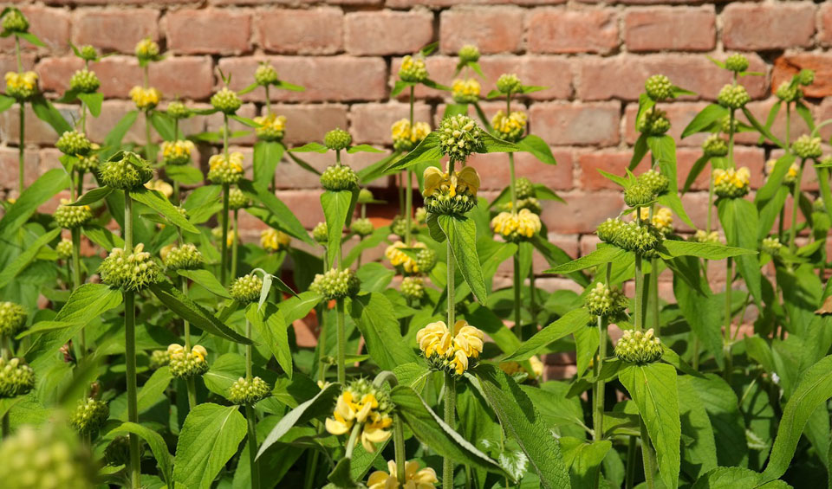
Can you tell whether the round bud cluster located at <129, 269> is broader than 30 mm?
yes
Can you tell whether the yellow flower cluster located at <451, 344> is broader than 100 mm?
no
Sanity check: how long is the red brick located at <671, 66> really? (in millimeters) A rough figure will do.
My estimate is 260 mm.
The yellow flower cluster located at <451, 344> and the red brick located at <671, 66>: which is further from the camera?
Farther: the red brick
